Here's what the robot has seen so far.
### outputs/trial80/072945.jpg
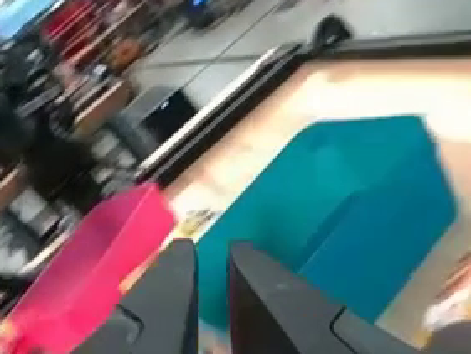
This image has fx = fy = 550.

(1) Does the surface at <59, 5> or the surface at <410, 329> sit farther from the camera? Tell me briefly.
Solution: It's the surface at <59, 5>.
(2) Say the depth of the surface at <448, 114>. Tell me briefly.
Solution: Roughly 46.0 cm.
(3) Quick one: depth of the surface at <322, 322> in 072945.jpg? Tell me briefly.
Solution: I'd say 7.3 cm.
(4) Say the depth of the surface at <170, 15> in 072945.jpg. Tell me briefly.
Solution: Looks like 457.5 cm.
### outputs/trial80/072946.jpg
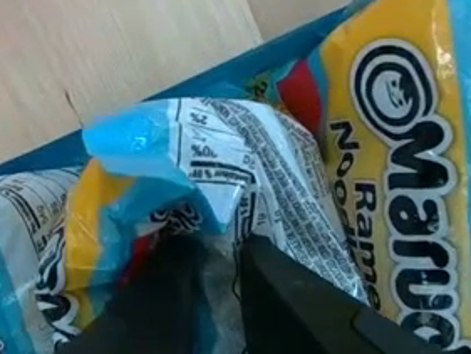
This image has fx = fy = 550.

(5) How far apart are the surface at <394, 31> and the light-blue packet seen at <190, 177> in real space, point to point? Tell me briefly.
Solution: Approximately 5.2 cm.
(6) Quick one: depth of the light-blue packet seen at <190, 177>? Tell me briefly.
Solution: 9.7 cm, roughly.
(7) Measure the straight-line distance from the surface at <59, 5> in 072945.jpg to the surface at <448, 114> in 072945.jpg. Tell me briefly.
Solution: They're about 428.3 cm apart.
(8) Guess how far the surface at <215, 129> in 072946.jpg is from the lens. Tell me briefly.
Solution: Looks like 10.4 cm.
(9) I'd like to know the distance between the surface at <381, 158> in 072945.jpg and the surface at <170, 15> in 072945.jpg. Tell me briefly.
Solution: 442.3 cm
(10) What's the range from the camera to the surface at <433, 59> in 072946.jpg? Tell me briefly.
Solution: Approximately 11.0 cm.
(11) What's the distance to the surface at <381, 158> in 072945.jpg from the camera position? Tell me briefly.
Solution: 41.5 cm or so.
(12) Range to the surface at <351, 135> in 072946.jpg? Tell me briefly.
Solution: 12.5 cm or so.
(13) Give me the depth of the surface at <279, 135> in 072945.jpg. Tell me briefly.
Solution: The depth is 64.6 cm.
